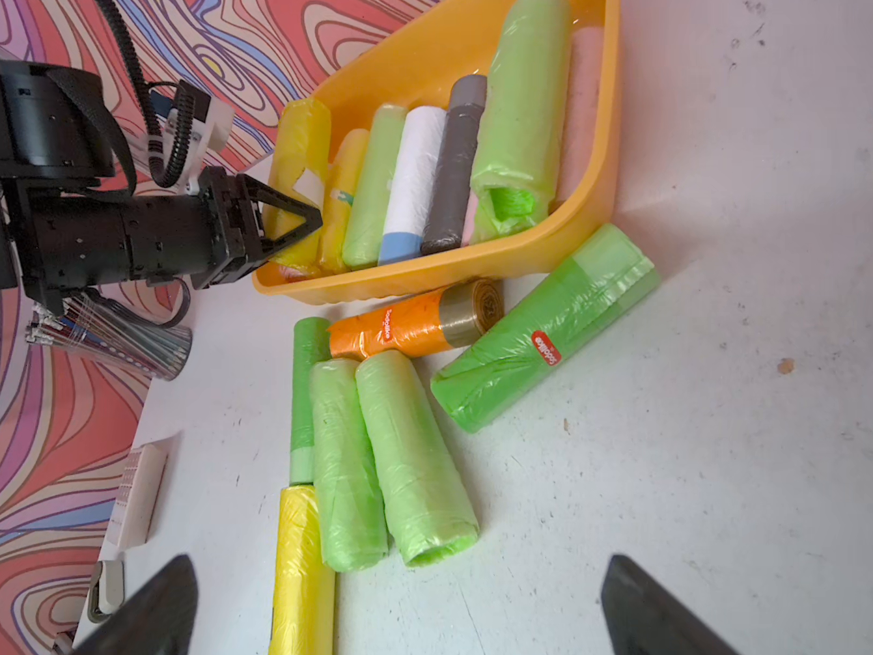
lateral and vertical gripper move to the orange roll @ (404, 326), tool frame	0.1 in to the right and 2.4 in down
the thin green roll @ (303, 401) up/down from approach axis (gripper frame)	5.6 in down
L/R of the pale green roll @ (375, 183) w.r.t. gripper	left
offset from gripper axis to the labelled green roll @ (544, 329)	3.4 in to the right and 1.2 in down
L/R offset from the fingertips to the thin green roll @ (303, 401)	3.5 in to the left
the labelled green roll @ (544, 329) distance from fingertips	7.9 in
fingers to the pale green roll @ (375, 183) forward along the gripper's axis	14.3 in
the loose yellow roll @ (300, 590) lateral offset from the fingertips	2.9 in to the left
